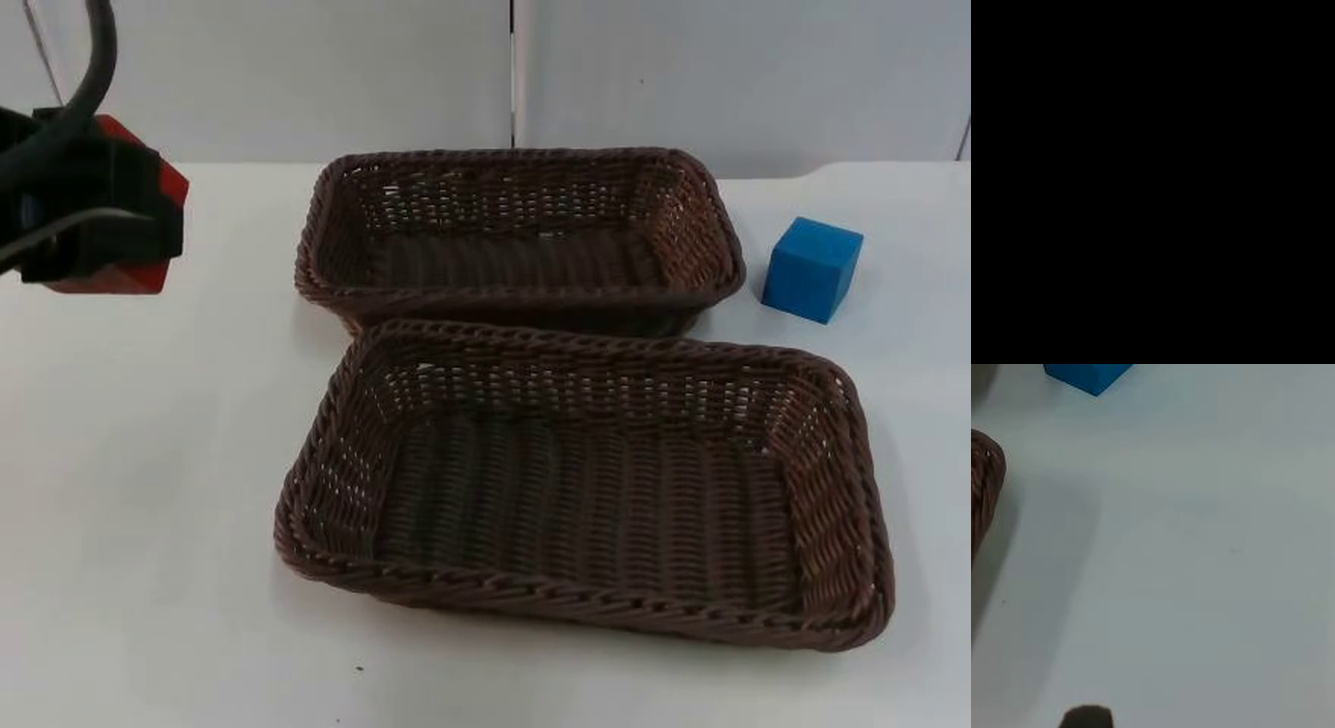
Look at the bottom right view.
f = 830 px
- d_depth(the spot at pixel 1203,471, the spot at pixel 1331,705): 11 cm
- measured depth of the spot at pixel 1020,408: 58 cm
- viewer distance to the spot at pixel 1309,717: 42 cm
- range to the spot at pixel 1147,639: 45 cm
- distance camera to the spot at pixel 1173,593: 47 cm
